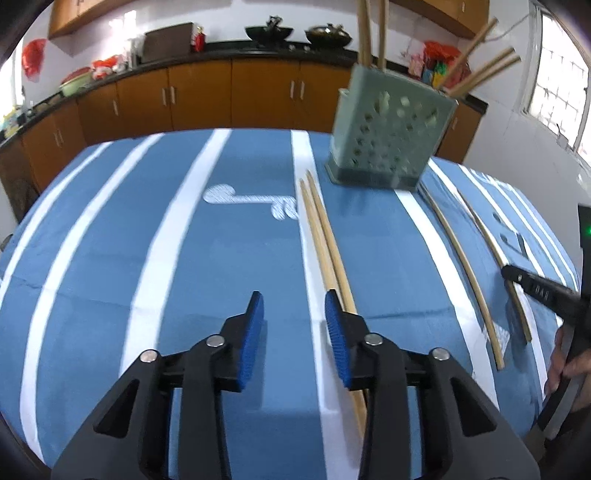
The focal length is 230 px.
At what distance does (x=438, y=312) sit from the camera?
157 millimetres

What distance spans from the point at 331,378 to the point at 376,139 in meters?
0.23

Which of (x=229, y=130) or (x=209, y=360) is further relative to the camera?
(x=229, y=130)

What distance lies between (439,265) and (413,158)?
13.6 cm

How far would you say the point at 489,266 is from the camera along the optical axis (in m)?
0.20

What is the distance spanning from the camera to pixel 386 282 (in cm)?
17.5

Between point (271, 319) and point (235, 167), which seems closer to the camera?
point (271, 319)

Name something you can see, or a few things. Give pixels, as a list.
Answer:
- black counter (221,50)

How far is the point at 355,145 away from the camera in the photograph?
227 mm

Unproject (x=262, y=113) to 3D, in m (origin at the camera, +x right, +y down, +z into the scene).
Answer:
(-0.193, -0.746, 1.198)

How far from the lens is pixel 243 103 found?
3.703 ft

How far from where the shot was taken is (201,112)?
3.670ft

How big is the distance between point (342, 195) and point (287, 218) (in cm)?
7.8

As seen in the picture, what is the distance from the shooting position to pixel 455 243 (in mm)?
214

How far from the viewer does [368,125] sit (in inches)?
8.20

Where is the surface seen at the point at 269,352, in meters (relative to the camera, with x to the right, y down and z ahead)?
(-0.016, 0.070, 0.129)

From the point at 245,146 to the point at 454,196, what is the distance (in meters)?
0.34

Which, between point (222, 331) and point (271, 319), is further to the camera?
point (271, 319)
